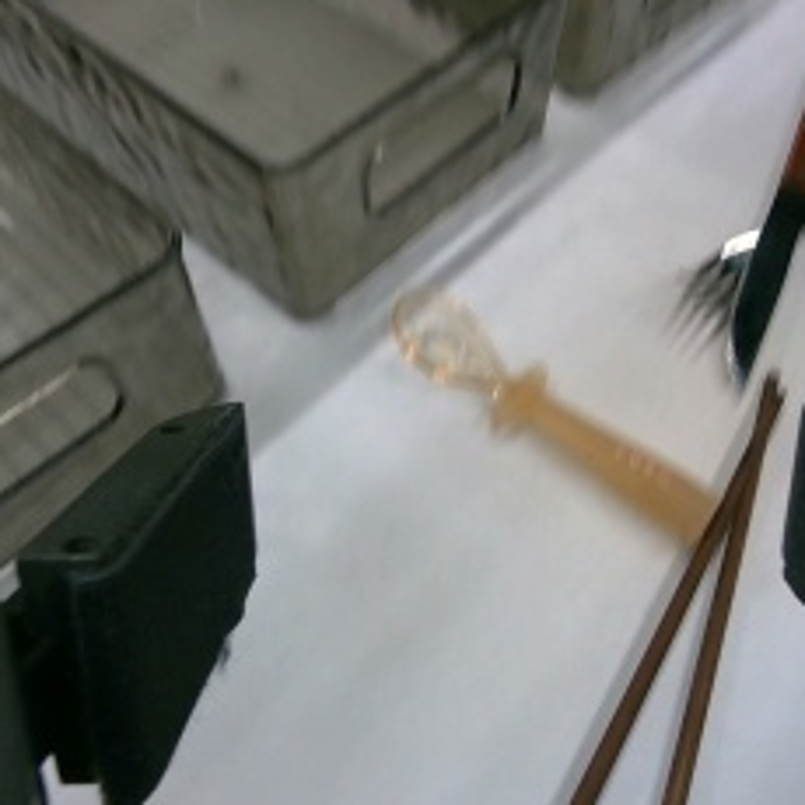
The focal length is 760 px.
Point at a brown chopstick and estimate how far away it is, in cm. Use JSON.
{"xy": [701, 687], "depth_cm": 22.0}
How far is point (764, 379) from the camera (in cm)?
27.9
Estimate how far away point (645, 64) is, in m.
0.371
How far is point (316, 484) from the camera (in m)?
0.250
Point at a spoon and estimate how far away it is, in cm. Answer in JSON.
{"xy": [442, 341], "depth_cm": 28.2}
